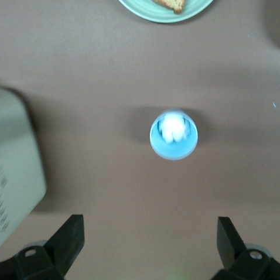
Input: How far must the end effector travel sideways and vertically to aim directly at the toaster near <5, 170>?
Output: Left 248 mm, up 1 mm.
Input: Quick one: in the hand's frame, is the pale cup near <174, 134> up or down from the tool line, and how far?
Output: Up 55 mm.
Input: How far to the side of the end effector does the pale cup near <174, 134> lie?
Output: Right 27 mm.
